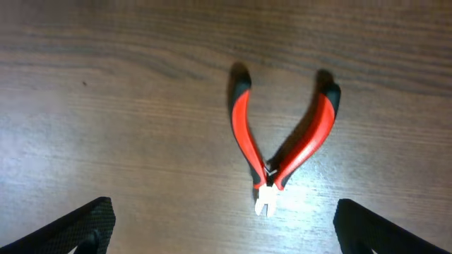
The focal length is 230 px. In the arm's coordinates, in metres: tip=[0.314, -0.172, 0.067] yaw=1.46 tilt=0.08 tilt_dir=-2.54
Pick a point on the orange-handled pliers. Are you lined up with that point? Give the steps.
Orange-handled pliers: pixel (309, 143)
Where the gripper would land: (230, 135)
Gap right in the image ≈ 0.053 m
Gap up in the image ≈ 0.002 m
Image right, in the arm's axes = (cos(yaw), sin(yaw)) = (cos(1.46), sin(1.46)) = (0.111, 0.994)
Image up, in the arm's axes = (-sin(yaw), cos(yaw)) = (-0.994, 0.111)
Move = gap right × image right + gap up × image up = 0.053 × (0.111, 0.994) + 0.002 × (-0.994, 0.111) = (0.004, 0.053) m
Target = tip + move = (0.314, -0.172) + (0.004, 0.053) = (0.318, -0.119) m
Length of the move = √(0.004² + 0.053²) = 0.053 m
Lined up (within 0.02 m)? 0.053 ≥ 0.02, so no
